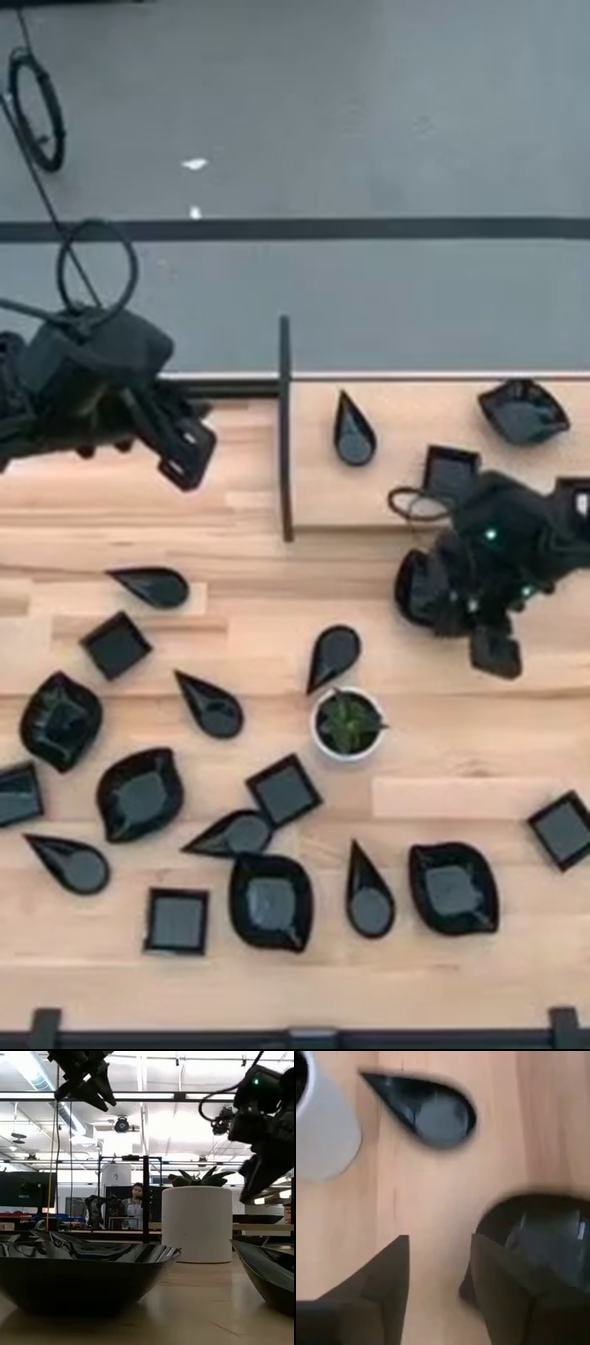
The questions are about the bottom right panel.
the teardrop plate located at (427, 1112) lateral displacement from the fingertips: left by 4 millimeters
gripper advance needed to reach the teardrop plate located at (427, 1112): 115 millimeters
